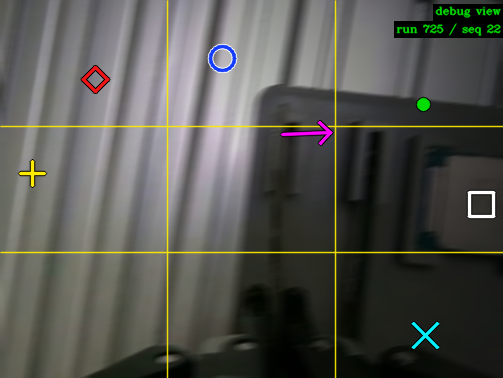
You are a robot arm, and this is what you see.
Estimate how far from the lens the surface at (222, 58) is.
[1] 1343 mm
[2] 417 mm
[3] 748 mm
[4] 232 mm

4

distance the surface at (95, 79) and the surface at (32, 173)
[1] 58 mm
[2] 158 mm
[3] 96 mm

1

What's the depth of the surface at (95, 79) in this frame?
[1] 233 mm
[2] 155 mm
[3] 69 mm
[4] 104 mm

1

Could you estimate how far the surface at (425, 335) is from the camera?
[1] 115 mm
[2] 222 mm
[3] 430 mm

2

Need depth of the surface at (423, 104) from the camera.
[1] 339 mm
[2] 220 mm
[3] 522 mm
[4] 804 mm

2

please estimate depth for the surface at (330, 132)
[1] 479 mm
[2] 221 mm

2

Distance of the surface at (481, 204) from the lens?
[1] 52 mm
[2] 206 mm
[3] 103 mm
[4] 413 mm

2

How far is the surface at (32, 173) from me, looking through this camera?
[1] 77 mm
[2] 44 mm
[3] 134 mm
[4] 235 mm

4

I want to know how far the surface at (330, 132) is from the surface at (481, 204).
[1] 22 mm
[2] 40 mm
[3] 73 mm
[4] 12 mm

3

